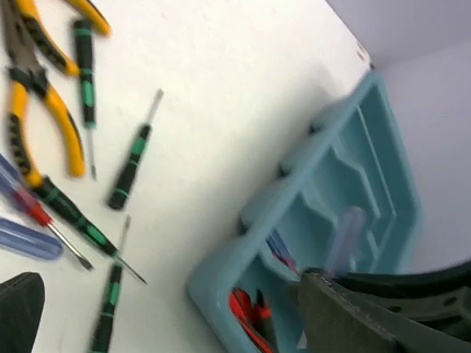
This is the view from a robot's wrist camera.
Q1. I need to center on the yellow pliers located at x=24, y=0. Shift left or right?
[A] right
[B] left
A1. [B]

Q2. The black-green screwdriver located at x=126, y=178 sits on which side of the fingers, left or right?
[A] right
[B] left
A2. [B]

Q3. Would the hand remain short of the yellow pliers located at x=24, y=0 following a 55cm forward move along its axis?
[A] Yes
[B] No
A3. [B]

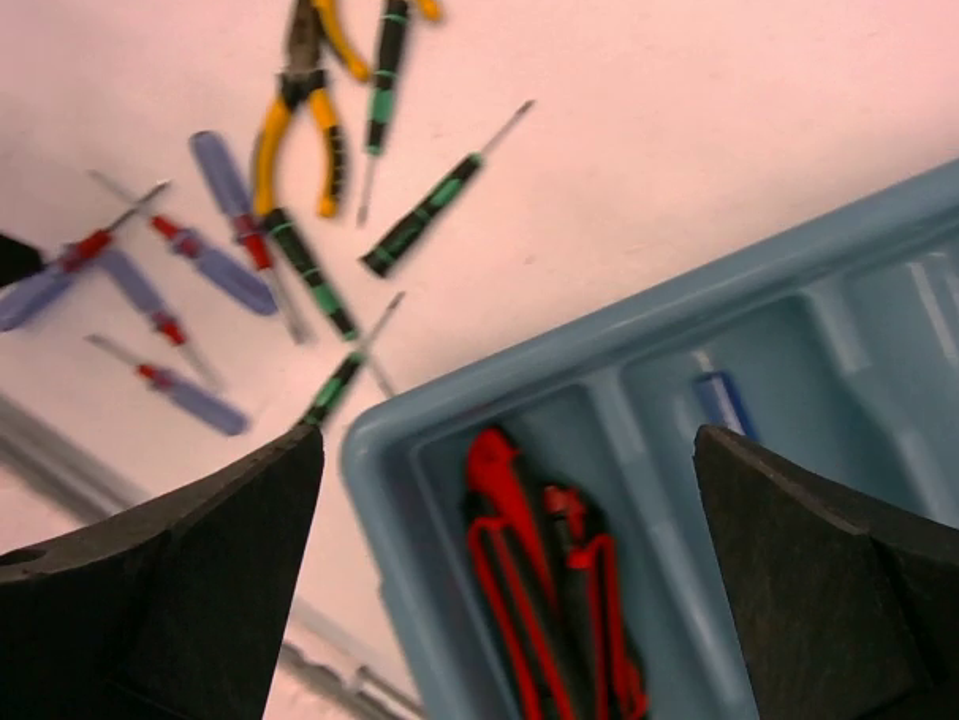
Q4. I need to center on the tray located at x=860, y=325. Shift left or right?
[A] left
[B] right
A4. [B]

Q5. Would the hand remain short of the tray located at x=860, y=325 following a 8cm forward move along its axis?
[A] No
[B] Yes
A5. [B]

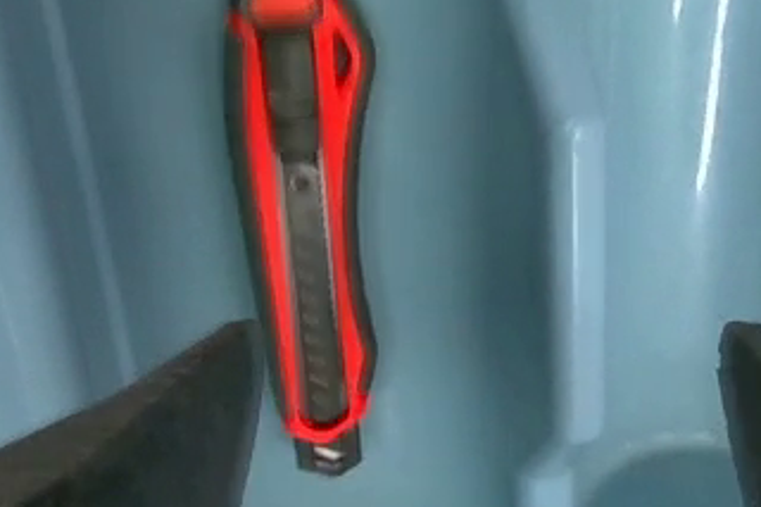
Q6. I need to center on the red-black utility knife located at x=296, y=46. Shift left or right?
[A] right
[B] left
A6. [B]

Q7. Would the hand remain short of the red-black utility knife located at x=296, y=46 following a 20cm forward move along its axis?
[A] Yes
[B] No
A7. [B]

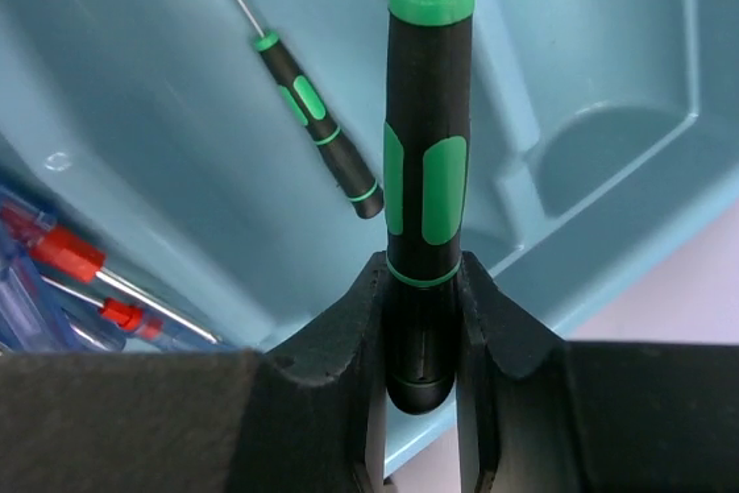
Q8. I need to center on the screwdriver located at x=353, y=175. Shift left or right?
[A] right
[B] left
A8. [B]

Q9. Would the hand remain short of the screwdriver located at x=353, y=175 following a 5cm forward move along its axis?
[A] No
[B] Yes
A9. [B]

